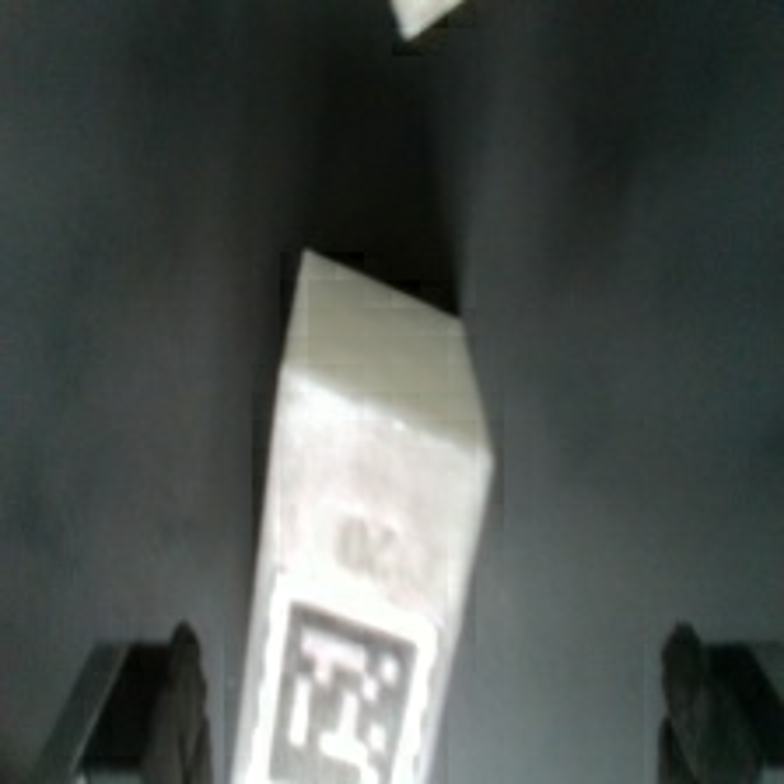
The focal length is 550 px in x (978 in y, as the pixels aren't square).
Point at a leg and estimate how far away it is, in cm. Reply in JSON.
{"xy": [369, 491], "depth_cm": 7.8}
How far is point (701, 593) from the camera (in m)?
0.12
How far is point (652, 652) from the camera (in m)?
0.12
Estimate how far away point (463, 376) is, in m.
0.09
